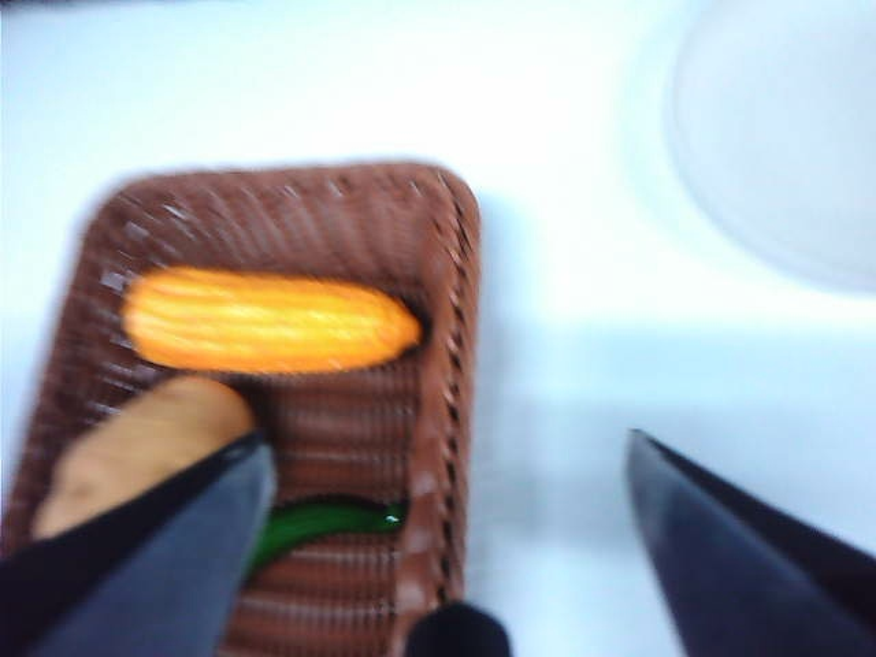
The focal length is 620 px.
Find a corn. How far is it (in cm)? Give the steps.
Position in the image: (267, 322)
Endpoints: (267, 374), (276, 276)
Size in the image = sqrt((276 - 267)^2 + (374 - 276)^2) = 98 px
Real size ≈ 4.5 cm
Distance = focal length * real size / size in the image = 620 * 4.5 / 98 = 28.5 cm
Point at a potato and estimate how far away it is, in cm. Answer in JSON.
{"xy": [144, 444], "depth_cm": 23.8}
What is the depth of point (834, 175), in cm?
30.4
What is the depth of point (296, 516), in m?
0.263
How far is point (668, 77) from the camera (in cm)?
34.8
